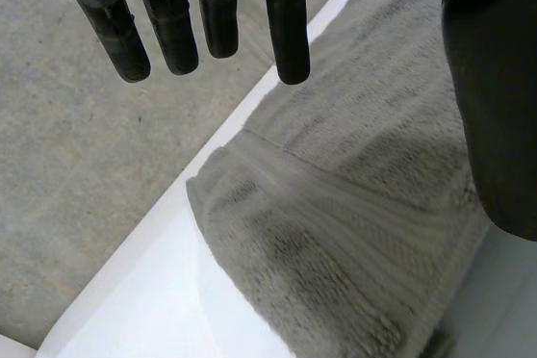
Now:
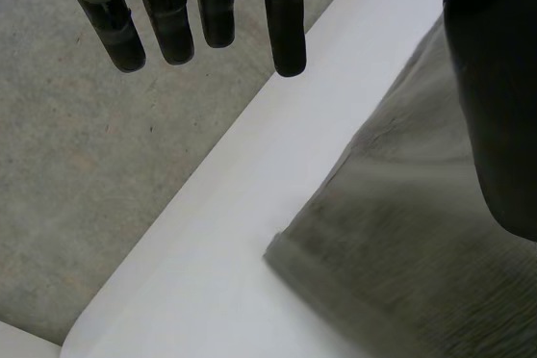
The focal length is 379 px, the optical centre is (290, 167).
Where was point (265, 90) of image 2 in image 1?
[265, 80]
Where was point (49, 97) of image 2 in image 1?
[28, 82]
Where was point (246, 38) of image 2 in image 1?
[246, 21]
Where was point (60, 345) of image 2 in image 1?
[36, 348]
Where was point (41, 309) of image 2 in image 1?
[19, 309]
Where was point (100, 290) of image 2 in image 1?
[82, 291]
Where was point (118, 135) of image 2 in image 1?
[104, 124]
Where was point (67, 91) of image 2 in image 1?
[48, 76]
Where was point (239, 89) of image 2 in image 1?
[237, 78]
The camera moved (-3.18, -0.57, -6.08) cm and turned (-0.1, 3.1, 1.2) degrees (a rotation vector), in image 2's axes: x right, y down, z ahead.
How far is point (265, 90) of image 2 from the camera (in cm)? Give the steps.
Same point in image 1: (265, 80)
Lens distortion: small
With the camera's turn undone = (265, 80) rotated by (0.1, -3.1, -1.2) degrees = (242, 80)
Parallax in x = 242 - 265 = -23 px
Pixels from centre = 242 - 290 = -48 px
Depth = (focal length * move right - pixels from centre * move ahead) / parallax = (379 * (-3.18) - (-48) * (-6.08)) / (-23) = (-1205.22 - 291.84) / (-23) = -1497.06 / (-23) = 65.1 cm
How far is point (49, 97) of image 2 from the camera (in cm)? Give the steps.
Same point in image 1: (28, 82)
Lens distortion: small
With the camera's turn undone = (28, 82) rotated by (0.1, -3.1, -1.2) degrees = (-5, 84)
Parallax in x = -5 - 49 = -54 px
Pixels from centre = -5 - 290 = -295 px
Depth = (focal length * move right - pixels from centre * move ahead) / parallax = (379 * (-3.18) - (-295) * (-6.08)) / (-54) = (-1205.22 - 1793.6) / (-54) = -2998.82 / (-54) = 55.5 cm
